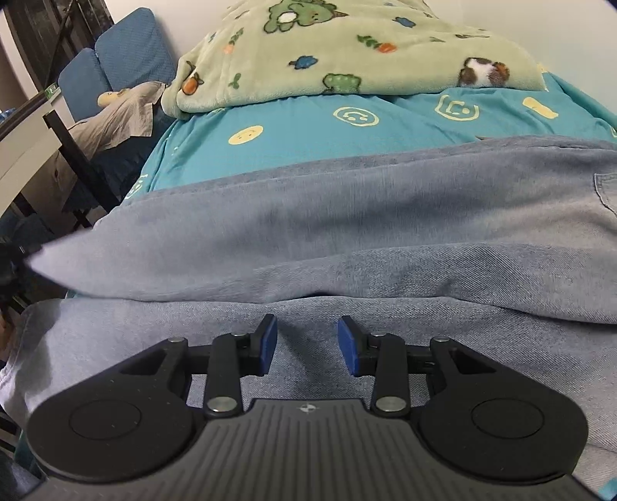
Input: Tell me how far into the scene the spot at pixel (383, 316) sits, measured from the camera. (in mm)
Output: It's about 134 mm away.
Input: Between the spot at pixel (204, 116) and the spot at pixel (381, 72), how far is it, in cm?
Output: That's roughly 42.2 cm.
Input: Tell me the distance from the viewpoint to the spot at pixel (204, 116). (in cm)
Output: It's 61.2 cm away.
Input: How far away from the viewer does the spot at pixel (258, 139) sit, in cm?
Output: Estimated at 43.9 cm.
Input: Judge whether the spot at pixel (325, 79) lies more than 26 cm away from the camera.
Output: yes
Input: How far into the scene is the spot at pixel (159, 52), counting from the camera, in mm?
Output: Around 899 mm.
